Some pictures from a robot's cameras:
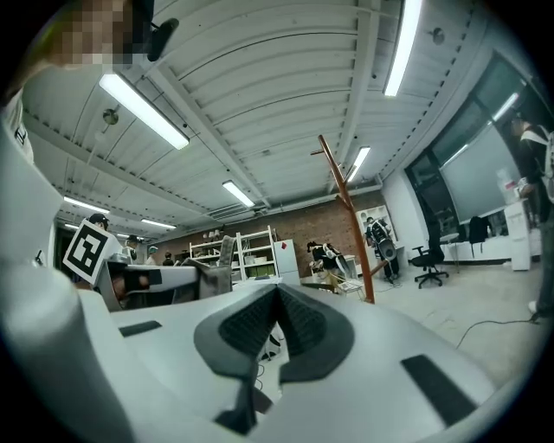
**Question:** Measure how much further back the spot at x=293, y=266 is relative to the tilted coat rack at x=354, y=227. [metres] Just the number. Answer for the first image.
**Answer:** 2.64

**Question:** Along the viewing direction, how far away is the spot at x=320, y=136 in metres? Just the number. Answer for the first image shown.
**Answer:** 0.59

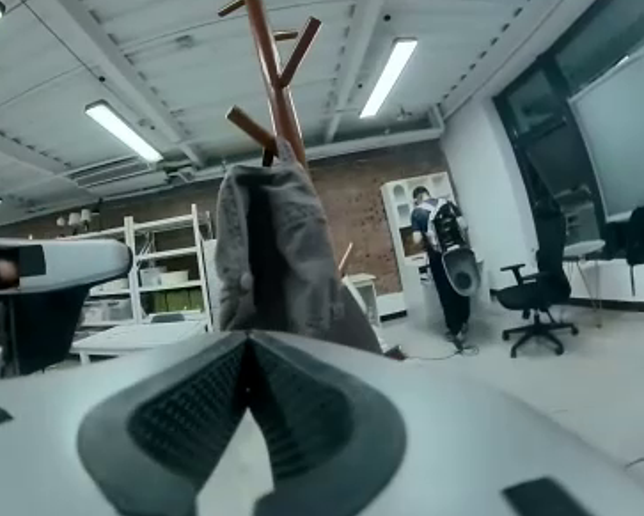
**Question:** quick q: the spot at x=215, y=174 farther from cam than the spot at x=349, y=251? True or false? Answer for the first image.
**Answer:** false

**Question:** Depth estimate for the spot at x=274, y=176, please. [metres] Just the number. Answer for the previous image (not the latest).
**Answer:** 2.75

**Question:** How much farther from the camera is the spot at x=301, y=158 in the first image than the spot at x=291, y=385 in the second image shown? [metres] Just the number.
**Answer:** 2.23

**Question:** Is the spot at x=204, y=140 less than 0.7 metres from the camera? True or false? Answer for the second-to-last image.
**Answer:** false

